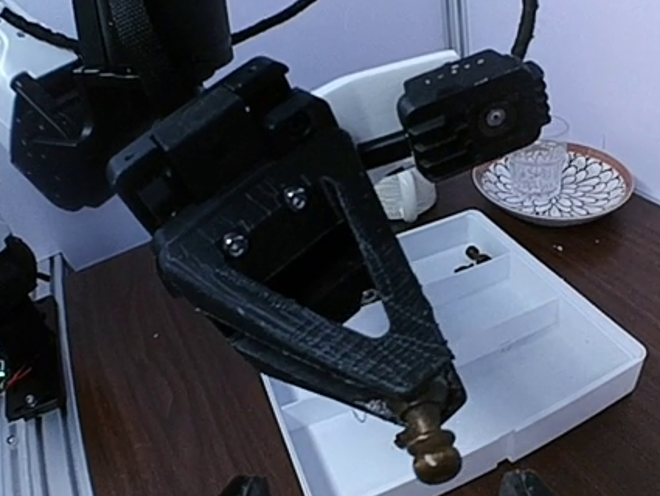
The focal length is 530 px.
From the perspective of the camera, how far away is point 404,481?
0.31 m

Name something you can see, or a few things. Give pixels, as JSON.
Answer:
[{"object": "glass", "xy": [552, 181]}]

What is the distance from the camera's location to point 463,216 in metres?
0.56

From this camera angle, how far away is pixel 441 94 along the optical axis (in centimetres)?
17.1

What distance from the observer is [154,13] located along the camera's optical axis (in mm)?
182

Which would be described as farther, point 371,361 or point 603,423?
point 603,423

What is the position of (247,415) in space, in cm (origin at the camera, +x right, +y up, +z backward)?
(-7.2, -14.3, -43.4)

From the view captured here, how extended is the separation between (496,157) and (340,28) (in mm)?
653

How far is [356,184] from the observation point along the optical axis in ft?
0.48

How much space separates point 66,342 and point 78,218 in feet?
0.77

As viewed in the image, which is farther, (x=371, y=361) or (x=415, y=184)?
(x=415, y=184)

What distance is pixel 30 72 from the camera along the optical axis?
240 mm

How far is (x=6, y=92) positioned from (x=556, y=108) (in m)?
0.72

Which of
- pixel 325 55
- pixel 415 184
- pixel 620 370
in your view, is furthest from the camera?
pixel 325 55

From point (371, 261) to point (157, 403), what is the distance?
39.4 cm

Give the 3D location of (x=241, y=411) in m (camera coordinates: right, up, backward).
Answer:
(-0.078, -0.141, -0.438)

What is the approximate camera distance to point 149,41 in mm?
184

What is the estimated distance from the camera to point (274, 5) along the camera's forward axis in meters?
0.70
